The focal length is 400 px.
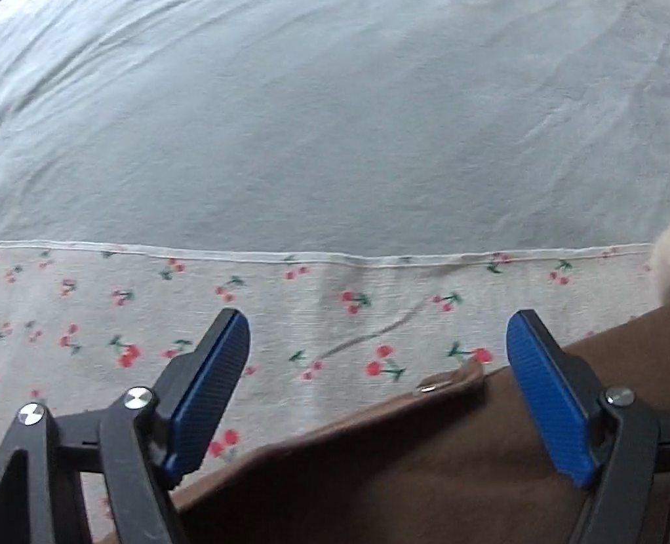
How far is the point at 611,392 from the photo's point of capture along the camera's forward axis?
0.065 meters

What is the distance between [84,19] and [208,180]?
386mm

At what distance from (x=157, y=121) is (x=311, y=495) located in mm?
252

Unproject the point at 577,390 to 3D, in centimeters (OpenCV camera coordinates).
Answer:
(4.8, 2.6, 6.9)

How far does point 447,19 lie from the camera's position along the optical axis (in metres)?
0.296

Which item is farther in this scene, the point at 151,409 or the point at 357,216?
the point at 357,216

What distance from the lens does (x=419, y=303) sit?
0.172 m

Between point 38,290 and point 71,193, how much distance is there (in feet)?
0.236

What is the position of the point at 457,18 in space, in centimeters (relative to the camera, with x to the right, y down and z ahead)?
(10.8, -22.7, 29.8)

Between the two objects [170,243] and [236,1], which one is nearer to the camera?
[170,243]

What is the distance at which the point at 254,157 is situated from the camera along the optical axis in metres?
0.231

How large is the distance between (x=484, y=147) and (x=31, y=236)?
0.305 meters

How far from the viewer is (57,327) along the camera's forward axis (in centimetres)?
19.1

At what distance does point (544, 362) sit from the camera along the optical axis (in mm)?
81

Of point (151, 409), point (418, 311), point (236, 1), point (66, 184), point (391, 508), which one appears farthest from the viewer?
point (236, 1)

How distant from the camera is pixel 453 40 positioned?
0.278m

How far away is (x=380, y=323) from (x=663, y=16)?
556 millimetres

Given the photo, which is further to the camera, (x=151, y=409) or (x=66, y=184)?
(x=66, y=184)

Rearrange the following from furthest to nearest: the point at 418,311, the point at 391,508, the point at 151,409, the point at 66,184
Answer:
the point at 66,184 > the point at 418,311 > the point at 391,508 > the point at 151,409

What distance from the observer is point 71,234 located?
21.6 cm

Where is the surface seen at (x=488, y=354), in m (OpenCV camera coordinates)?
(0.064, 0.036, 0.160)

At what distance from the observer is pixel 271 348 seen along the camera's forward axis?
17.0 cm

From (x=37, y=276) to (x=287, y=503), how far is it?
0.202 metres
